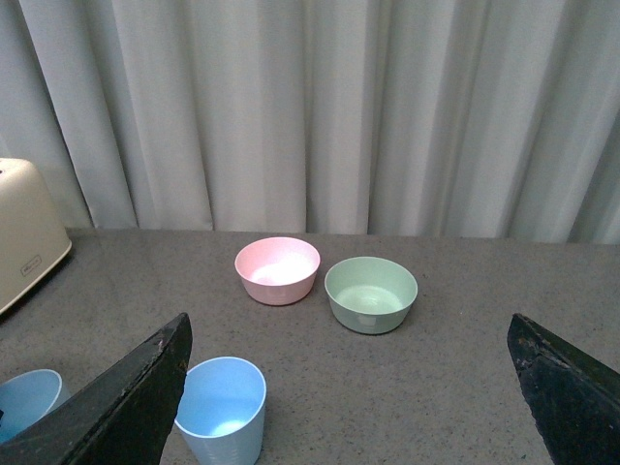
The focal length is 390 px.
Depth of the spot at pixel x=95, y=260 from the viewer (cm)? Approx. 62.8cm
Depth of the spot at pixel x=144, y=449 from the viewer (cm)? Approx. 7.8cm
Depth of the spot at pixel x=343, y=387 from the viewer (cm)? Approx. 41.4cm
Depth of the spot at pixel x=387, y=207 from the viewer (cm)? Approx. 70.3cm
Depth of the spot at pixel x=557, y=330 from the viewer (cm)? Approx. 48.7cm
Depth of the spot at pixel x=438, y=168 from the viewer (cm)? Approx. 65.6cm
